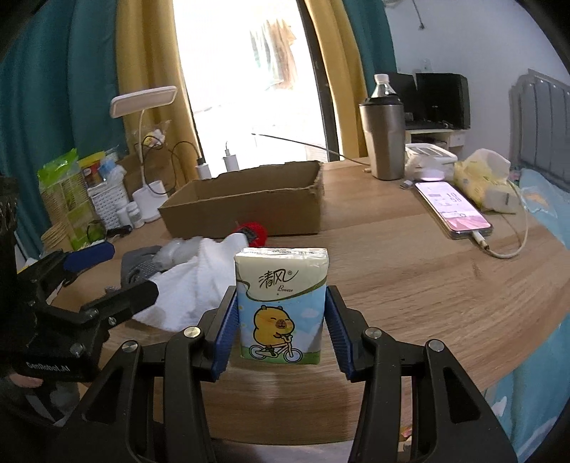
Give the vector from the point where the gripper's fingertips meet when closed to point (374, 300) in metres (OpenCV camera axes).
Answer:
(0.082, 0.024, 0.048)

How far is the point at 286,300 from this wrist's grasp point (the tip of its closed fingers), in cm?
2.8

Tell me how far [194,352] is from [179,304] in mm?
108

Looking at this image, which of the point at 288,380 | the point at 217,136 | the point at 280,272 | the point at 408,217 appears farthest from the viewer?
the point at 217,136

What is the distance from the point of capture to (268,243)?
29.1 cm

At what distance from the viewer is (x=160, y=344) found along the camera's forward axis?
0.073 metres

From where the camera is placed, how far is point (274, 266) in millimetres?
101

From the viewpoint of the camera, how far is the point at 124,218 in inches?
17.40

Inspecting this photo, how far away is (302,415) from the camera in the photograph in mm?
107

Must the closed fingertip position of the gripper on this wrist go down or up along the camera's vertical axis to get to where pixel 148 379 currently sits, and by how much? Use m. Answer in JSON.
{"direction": "down", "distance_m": 0.020}

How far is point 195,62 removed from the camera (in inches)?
55.60

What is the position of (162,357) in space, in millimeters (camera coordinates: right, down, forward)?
(-46, 48, 65)

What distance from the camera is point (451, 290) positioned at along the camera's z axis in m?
0.156

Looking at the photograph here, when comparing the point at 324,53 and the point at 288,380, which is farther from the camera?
the point at 324,53

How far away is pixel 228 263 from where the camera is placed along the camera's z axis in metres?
0.183

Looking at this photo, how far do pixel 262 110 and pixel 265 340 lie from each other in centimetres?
191.2

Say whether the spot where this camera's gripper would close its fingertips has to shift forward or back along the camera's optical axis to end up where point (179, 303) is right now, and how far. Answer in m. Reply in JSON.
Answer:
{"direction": "forward", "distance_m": 0.034}

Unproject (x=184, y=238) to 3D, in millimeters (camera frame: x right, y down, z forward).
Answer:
(-165, 9, 348)

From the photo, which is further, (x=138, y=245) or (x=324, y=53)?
(x=324, y=53)

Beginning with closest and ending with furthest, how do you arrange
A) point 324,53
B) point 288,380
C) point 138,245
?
point 288,380
point 138,245
point 324,53

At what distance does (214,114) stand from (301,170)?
1.854m

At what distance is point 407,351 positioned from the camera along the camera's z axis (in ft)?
0.218

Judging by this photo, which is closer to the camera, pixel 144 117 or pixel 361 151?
pixel 144 117

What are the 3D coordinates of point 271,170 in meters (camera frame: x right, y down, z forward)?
(-0.018, -0.109, 0.375)

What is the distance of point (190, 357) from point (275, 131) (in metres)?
1.940

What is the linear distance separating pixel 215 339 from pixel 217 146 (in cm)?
221.7

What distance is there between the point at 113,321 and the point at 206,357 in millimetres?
66
